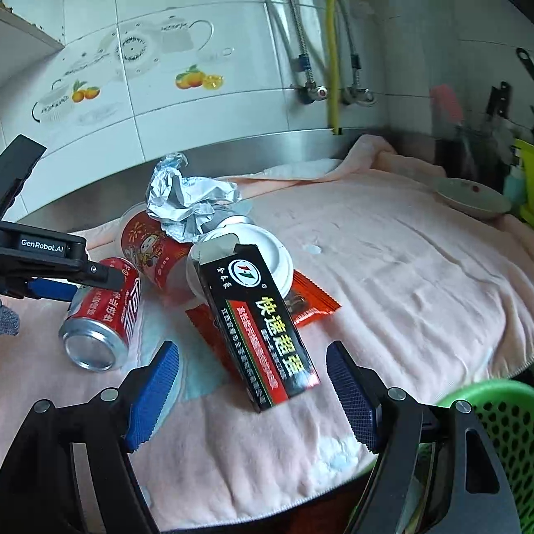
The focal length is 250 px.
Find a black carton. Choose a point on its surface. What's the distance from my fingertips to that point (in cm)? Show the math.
Where the fingertips would meet: pixel (252, 349), depth ≈ 12.9 cm
Black carton: pixel (263, 324), depth ≈ 16.0 cm
Forward = object depth - fingertip depth = 16.0 - 12.9 = 3.1 cm
Right of the fingertips ≈ 0.7 cm
Down from the fingertips ≈ -0.8 cm
Distance = sqrt(forward^2 + right^2 + down^2) = sqrt(3.1^2 + 0.7^2 + (-0.8)^2) = 3.3 cm
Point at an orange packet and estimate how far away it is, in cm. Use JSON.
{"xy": [312, 304], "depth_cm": 19.7}
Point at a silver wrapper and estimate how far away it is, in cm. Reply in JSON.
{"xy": [185, 201], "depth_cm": 24.4}
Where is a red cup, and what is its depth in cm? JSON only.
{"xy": [157, 247], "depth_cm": 23.6}
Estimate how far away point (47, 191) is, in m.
0.408
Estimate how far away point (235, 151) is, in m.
0.483
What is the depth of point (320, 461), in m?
0.121
